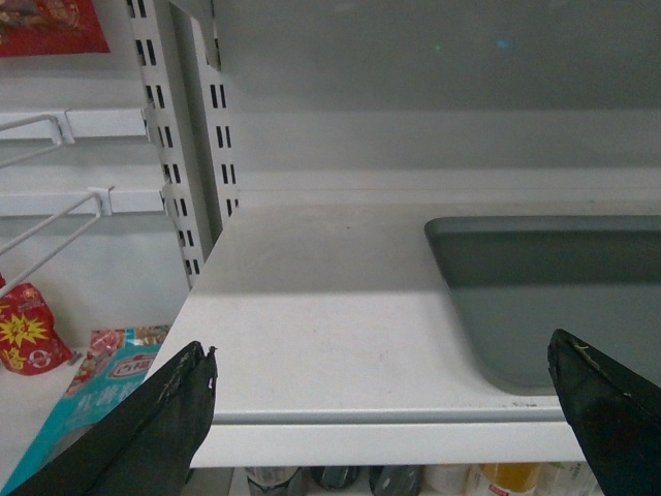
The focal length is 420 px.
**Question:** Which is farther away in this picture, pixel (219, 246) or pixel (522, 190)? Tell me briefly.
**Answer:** Pixel (522, 190).

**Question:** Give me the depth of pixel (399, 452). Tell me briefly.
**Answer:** About 26.6 cm.

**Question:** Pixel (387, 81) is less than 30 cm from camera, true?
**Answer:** No.

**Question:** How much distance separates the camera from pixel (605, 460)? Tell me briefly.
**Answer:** Approximately 8.2 cm.

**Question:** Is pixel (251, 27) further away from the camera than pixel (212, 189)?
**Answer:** No.

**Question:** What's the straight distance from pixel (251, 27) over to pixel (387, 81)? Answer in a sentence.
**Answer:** They're about 16.7 cm apart.

